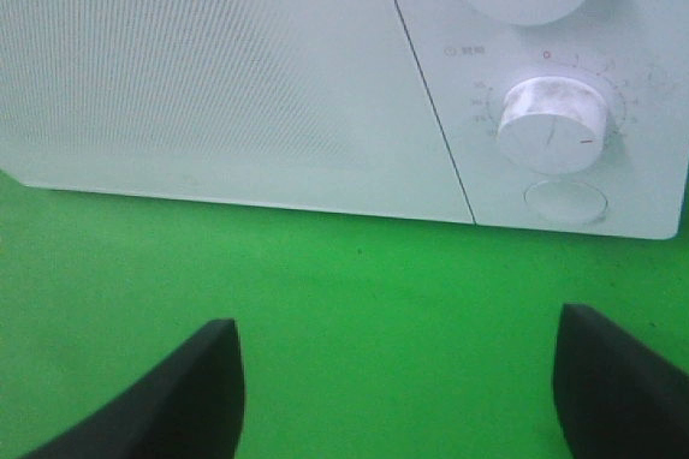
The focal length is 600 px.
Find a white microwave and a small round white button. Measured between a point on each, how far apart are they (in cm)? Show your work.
White microwave: pixel (506, 79), depth ≈ 21.5 cm
Small round white button: pixel (551, 131), depth ≈ 21.0 cm
Difference in the image plane ≈ 2.4 cm
Depth difference = 21.5 - 21.0 = 0.5 cm
Straight-line distance = √(difference in the image plane² + depth difference²) = √(2.4² + 0.5²) = 2.5 cm
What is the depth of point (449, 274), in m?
0.32
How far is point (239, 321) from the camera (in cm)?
33.1
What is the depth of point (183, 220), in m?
0.38
